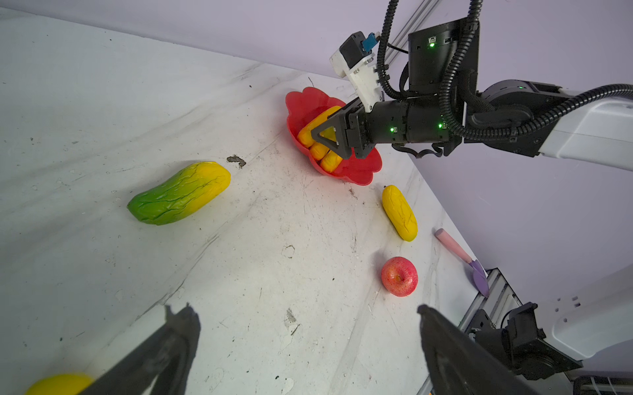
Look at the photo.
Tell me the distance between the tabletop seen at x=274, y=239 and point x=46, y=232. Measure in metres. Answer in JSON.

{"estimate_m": 0.246}

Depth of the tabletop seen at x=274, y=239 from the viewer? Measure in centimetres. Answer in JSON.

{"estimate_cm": 34.8}

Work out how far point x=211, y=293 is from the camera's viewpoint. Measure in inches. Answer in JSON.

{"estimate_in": 10.7}

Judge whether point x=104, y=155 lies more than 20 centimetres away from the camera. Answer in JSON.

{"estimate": true}

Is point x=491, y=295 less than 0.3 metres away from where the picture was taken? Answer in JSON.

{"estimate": false}

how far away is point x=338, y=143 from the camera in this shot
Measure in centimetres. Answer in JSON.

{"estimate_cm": 34.7}

